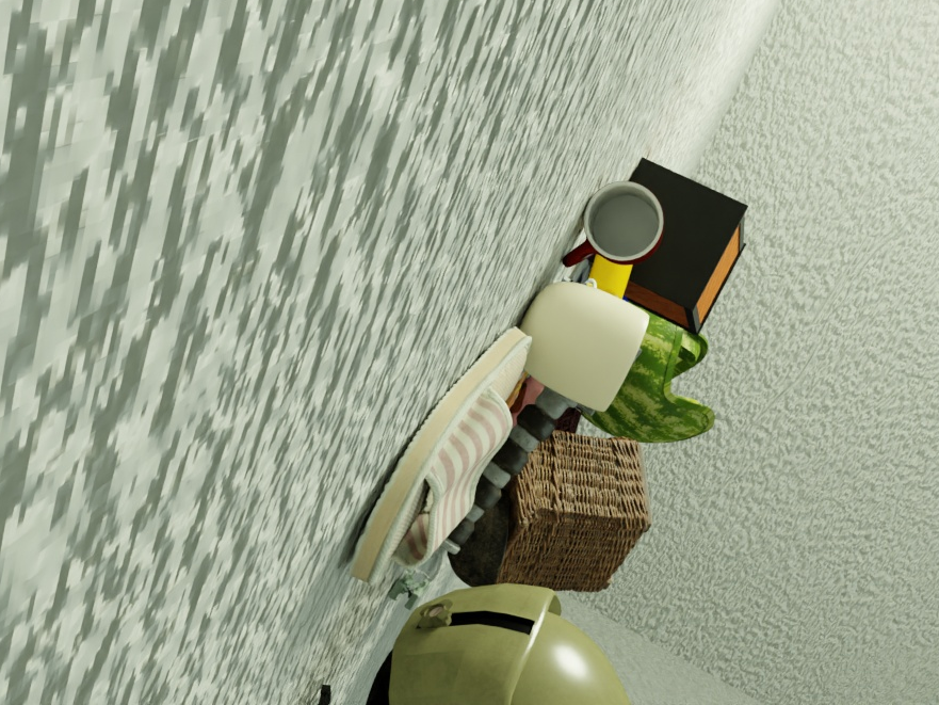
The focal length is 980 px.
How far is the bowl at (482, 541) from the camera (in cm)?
116.0
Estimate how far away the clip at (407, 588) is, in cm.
99.4
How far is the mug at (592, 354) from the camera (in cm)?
87.5
